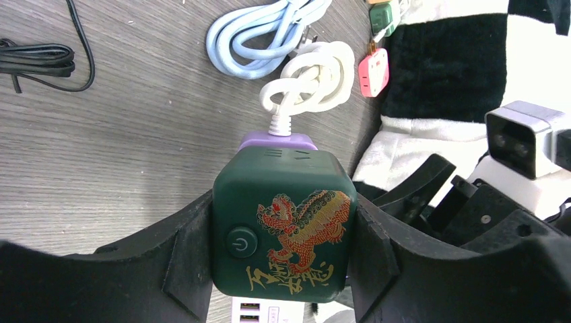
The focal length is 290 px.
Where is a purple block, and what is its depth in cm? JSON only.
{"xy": [256, 138], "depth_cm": 16.9}
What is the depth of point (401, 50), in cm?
42.8
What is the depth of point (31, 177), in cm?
15.5
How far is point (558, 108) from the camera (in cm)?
41.6
